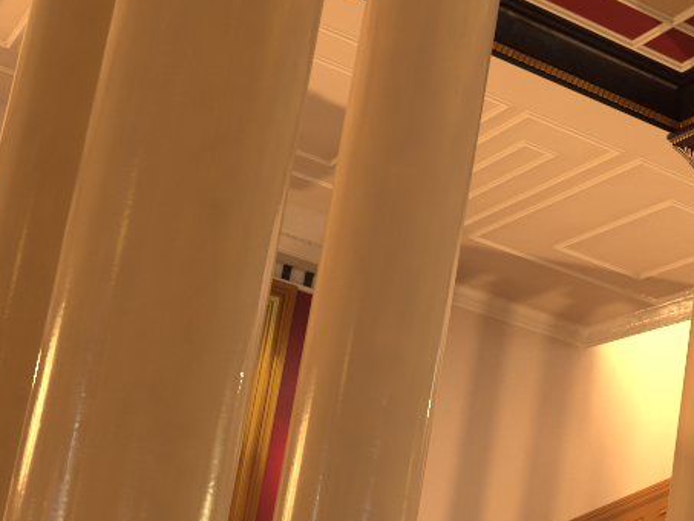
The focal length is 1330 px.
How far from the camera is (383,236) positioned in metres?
3.28

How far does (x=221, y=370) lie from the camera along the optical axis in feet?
6.82

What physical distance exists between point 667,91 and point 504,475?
18.2ft

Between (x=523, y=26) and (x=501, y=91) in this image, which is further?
(x=501, y=91)

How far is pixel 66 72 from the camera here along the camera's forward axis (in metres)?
2.99

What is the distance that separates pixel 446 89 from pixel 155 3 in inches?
52.0

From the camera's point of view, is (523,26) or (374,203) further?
(523,26)

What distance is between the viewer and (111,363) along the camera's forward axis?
79.2 inches

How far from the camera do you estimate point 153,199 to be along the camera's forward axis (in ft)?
6.90

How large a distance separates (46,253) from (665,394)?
12.4 meters

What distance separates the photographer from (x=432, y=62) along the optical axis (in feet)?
11.3

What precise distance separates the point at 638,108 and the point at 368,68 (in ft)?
18.1

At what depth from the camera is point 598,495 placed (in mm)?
13764

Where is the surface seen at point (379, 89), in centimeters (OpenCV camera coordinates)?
(7, -42, 344)

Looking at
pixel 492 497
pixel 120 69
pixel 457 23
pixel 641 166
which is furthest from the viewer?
pixel 492 497

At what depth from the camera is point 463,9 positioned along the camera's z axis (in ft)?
11.5

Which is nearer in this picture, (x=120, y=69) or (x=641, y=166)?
(x=120, y=69)

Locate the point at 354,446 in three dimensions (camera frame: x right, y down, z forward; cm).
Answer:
(2, 44, 310)

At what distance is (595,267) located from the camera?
12432 mm

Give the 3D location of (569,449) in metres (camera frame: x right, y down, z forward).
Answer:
(2.34, 1.96, 13.72)

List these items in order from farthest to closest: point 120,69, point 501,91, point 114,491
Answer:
point 501,91 → point 120,69 → point 114,491

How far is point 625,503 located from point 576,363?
157 cm

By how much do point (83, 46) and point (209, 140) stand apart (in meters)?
0.98
